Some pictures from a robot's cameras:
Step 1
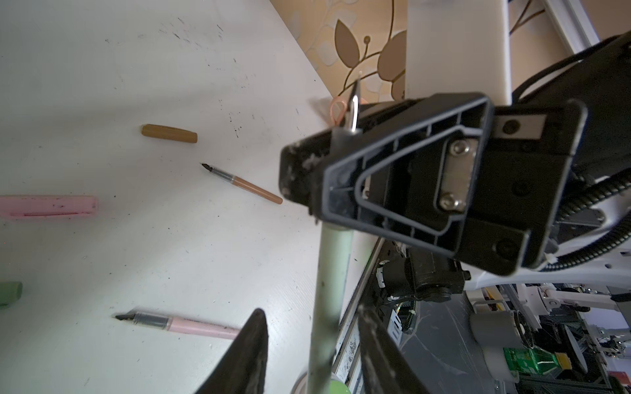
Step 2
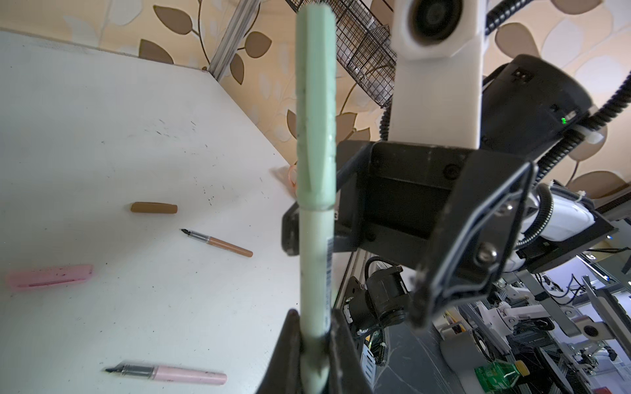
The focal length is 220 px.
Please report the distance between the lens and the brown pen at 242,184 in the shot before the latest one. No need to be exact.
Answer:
0.31 m
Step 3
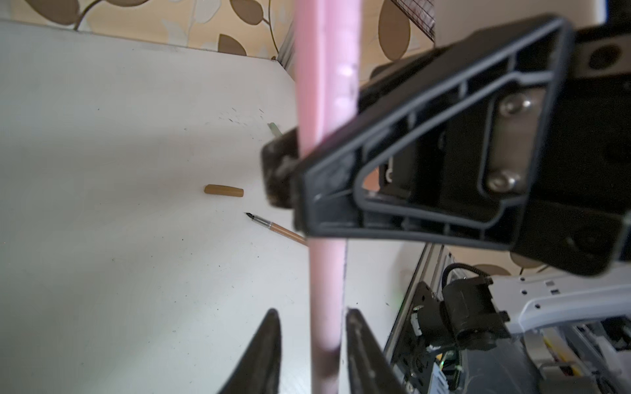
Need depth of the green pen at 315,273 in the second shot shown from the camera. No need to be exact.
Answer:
0.07 m
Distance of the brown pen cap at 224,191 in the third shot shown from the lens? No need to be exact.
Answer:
0.35 m
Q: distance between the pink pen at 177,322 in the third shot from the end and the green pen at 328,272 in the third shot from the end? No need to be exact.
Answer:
0.21 m
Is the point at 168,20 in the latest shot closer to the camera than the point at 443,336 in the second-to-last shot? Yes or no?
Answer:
Yes
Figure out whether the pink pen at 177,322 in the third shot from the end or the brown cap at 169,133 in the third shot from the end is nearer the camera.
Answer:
The pink pen
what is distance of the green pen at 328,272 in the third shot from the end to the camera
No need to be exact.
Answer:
0.08 m
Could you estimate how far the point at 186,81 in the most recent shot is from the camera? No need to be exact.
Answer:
0.44 m
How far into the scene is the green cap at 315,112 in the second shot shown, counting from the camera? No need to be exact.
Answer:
0.06 m
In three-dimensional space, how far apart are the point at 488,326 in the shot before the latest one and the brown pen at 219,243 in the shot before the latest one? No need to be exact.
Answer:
1.23 m
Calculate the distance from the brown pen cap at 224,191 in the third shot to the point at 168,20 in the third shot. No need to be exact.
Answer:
0.41 m
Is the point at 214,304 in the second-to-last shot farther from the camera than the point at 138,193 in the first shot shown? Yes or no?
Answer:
Yes
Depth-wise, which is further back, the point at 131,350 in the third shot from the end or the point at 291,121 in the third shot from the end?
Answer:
The point at 291,121 in the third shot from the end
